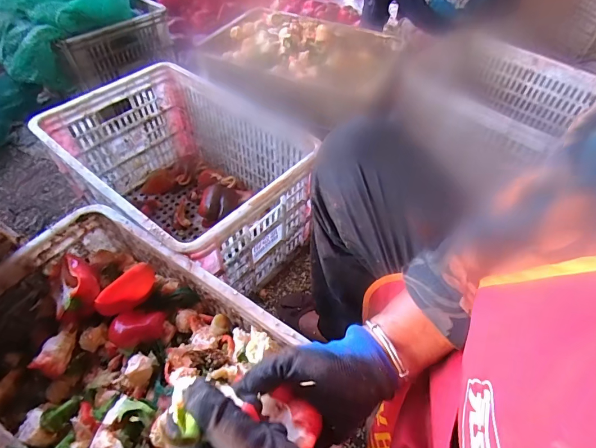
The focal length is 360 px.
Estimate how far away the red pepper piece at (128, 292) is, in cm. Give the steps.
Edge pixels: (100, 314), (154, 270)
Real size: about 10.4 cm
Size in the image = sqrt((154 - 100)^2 + (314 - 270)^2) = 70 px
Distance = focal length * real size / size in the image = 360 * 10.4 / 70 = 53.5 cm
